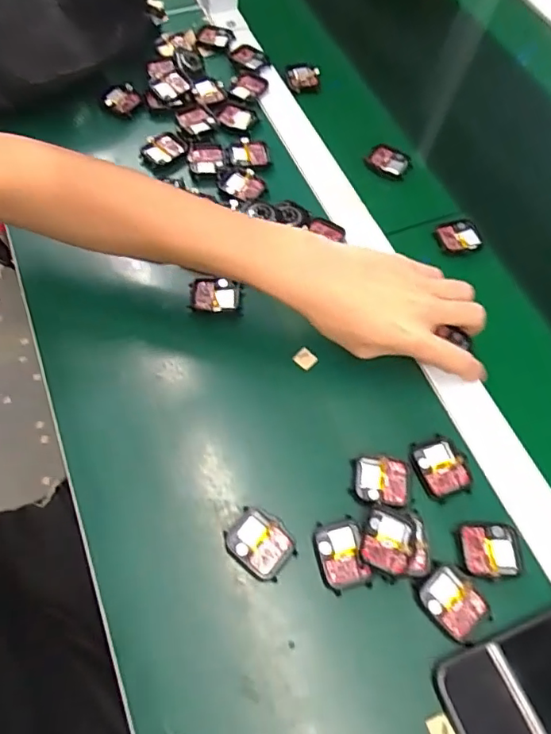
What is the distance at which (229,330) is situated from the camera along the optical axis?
484 millimetres

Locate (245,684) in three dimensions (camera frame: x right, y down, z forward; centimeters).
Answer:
(-2.0, 20.4, 36.4)

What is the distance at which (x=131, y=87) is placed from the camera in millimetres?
588

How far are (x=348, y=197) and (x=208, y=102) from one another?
19.3 centimetres

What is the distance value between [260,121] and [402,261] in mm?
274

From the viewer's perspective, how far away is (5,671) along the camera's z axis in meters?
0.470

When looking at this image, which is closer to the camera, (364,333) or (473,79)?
(364,333)

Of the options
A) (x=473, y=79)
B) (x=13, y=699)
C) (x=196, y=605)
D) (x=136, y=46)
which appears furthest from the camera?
(x=473, y=79)

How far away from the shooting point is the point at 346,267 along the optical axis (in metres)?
0.390

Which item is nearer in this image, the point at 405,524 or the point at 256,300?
the point at 405,524

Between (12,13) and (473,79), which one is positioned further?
(473,79)

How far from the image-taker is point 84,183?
376mm

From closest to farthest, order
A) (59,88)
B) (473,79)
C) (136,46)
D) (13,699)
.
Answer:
(13,699) < (59,88) < (136,46) < (473,79)

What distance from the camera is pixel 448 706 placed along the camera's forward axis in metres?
0.367

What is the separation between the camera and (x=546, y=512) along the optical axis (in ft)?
1.416

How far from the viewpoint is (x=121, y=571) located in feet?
1.260

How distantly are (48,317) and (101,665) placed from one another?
31.9cm

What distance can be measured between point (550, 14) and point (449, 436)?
679 millimetres

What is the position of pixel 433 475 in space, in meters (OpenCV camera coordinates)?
(0.120, 0.082, 0.427)

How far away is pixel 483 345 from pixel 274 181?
272 millimetres

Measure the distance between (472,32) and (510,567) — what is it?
0.831 meters

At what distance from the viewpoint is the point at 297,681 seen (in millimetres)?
368

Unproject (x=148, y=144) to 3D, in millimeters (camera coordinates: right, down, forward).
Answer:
(-133, -236, 553)
